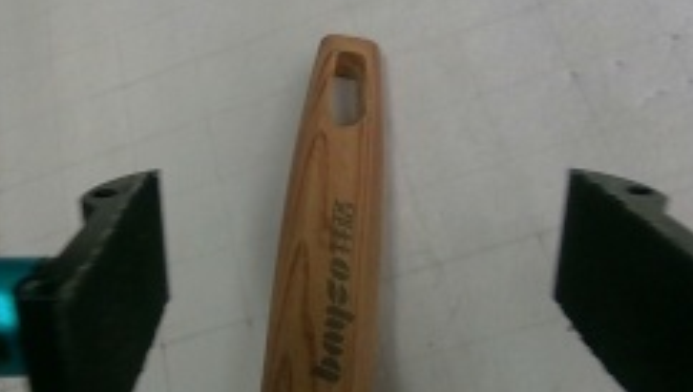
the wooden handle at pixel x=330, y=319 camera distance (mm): 132
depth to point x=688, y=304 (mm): 75
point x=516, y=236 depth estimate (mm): 149
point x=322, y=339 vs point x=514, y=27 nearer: point x=322, y=339
